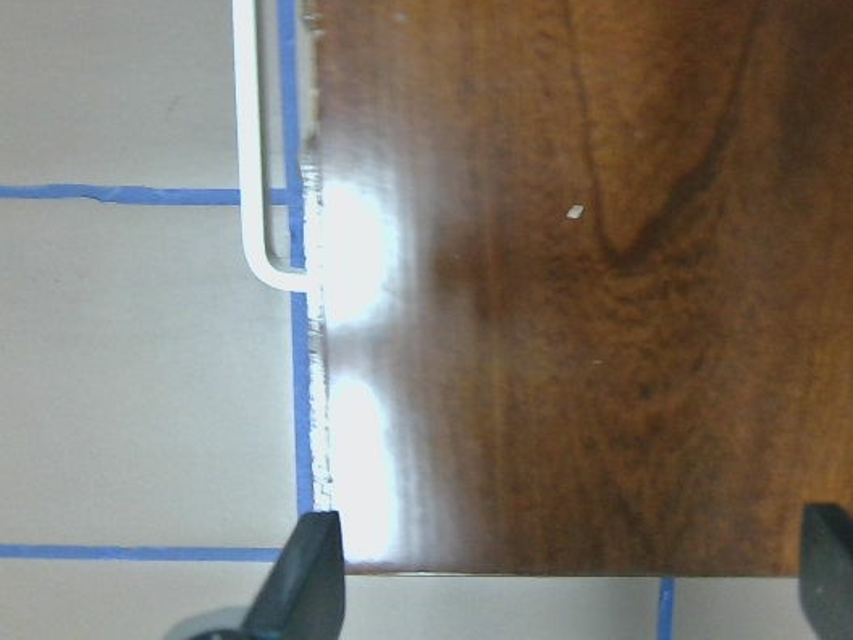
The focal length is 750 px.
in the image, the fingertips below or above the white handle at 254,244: below
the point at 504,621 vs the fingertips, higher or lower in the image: lower
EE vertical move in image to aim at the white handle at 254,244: up
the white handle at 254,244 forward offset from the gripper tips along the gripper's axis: 15 cm
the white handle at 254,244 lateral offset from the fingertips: 12 cm to the left
